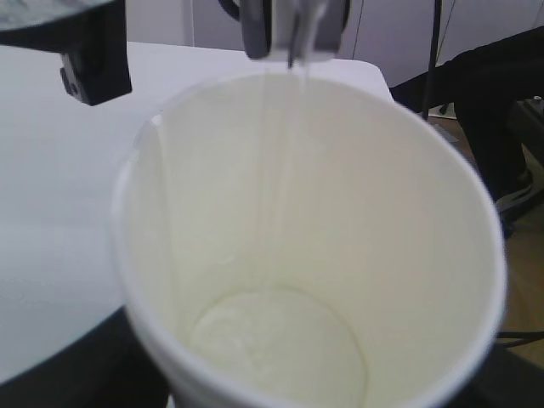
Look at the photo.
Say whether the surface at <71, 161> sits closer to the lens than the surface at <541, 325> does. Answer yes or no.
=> Yes
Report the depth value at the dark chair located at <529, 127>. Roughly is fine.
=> About 34 centimeters
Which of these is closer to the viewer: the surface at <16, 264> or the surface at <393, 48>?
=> The surface at <16, 264>
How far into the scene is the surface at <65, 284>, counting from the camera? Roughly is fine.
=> About 23 centimeters
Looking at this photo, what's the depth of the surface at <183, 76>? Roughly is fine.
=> About 46 centimeters
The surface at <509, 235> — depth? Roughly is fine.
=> About 137 centimeters
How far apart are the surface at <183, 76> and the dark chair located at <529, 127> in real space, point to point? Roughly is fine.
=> About 34 centimeters
